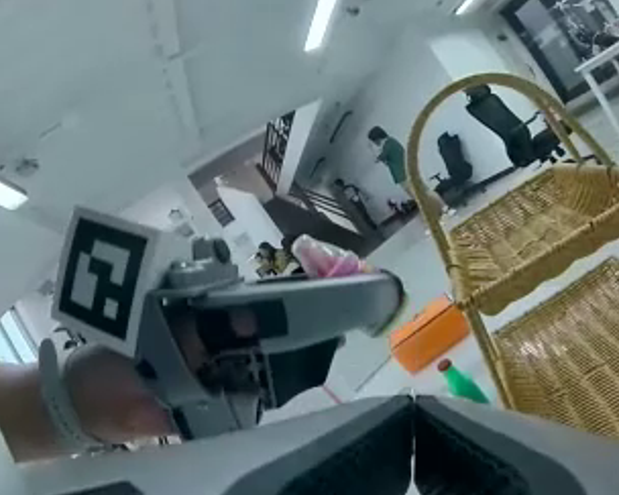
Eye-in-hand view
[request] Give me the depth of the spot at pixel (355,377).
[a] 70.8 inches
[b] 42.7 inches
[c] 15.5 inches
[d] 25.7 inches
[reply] a
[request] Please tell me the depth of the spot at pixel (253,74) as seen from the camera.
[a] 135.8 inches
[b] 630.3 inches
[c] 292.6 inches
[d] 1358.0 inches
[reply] a
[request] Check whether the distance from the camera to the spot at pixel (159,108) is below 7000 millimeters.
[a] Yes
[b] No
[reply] a
